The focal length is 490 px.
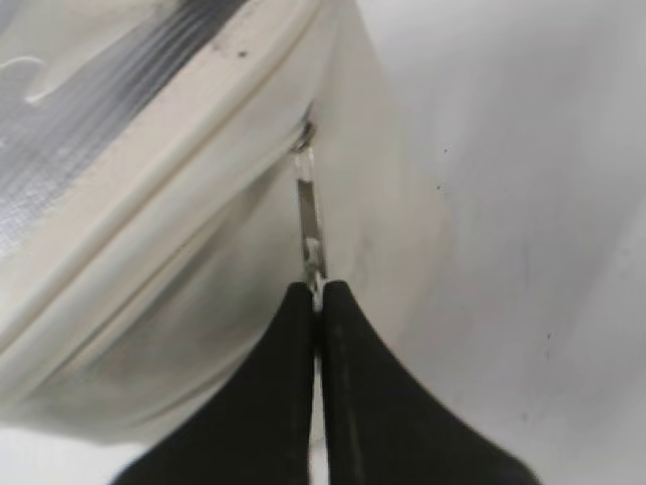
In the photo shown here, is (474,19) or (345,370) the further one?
(474,19)

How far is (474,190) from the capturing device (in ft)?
0.55

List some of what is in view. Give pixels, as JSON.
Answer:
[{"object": "zipper", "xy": [307, 218]}]

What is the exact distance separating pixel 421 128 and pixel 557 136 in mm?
45

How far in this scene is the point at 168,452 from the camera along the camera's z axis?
61mm

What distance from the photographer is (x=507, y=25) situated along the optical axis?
17.6cm

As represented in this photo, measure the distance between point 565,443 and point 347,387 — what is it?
0.319 feet

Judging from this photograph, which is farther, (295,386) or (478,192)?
(478,192)

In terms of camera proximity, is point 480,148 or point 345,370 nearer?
point 345,370

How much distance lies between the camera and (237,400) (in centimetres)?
7.4

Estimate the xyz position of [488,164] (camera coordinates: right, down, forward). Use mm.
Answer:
(55, -20, 167)

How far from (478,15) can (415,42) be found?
0.02 meters

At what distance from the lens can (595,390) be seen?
14.0cm

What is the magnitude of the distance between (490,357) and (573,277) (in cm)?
3.5

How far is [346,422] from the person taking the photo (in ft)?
0.22

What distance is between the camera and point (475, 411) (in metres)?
0.15

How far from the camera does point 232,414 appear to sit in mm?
70

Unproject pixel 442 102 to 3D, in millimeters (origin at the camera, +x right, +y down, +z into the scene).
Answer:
(42, -44, 180)
